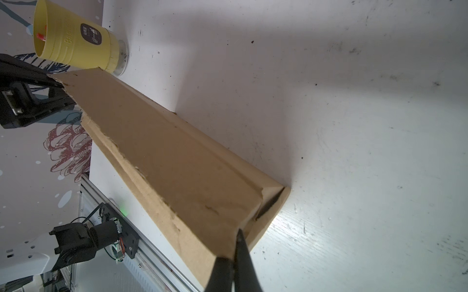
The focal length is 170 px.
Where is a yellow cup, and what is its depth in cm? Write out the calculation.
Position in the image: (80, 45)
Edge pixels: (69, 64), (81, 17)
Apparent size = sqrt((81 - 69)**2 + (64 - 17)**2) = 49 px
Physical size ~ 10.5 cm
Distance = focal length * physical size / apparent size = 170 * 10.5 / 49 = 36.4 cm
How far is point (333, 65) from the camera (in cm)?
21.5
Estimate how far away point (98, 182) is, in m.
0.585
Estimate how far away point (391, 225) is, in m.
0.190
